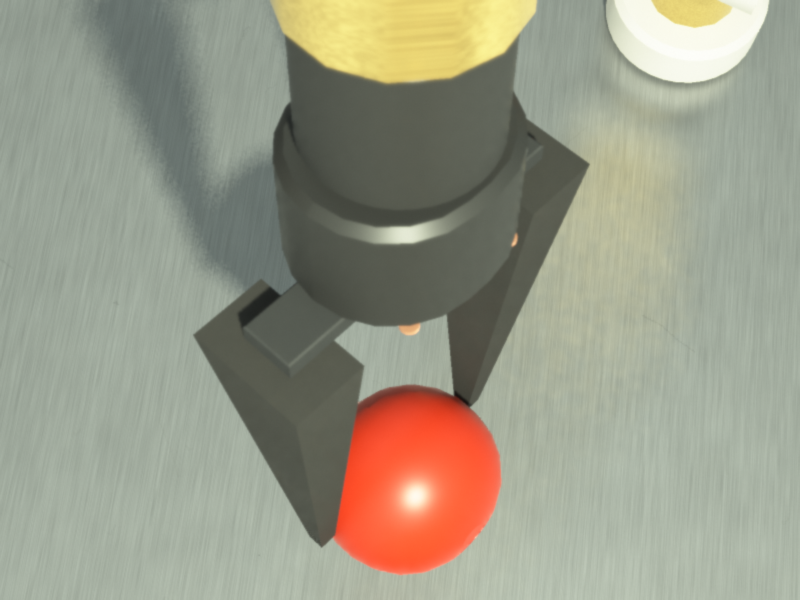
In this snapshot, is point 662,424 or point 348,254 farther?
point 662,424

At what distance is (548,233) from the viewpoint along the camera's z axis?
1.257ft

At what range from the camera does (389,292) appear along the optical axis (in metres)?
0.318

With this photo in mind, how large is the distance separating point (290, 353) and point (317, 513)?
0.290ft

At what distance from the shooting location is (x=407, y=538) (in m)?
0.430

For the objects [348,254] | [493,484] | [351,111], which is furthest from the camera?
[493,484]

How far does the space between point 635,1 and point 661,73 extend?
0.045m

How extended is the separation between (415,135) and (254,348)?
0.080 meters

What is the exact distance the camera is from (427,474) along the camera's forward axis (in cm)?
42.7

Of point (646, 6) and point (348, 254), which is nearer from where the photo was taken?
point (348, 254)

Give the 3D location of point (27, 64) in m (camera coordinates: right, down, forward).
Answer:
(-0.217, -0.137, 0.840)

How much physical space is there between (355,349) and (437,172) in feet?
1.647

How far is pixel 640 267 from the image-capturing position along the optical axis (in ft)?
2.644

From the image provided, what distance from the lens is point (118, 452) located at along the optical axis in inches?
30.30

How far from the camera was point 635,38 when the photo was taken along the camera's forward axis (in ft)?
2.681

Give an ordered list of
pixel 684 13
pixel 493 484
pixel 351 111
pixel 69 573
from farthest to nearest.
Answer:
pixel 684 13 → pixel 69 573 → pixel 493 484 → pixel 351 111

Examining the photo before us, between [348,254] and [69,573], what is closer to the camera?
[348,254]

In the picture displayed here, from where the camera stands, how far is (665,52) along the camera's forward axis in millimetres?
812

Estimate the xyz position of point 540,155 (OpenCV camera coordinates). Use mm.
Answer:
(35, -36, 364)

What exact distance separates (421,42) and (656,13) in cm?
59.1

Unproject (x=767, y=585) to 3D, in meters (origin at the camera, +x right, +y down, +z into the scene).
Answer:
(0.191, 0.149, 0.752)

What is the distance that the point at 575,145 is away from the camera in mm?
828

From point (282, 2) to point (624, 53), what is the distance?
1.988 ft
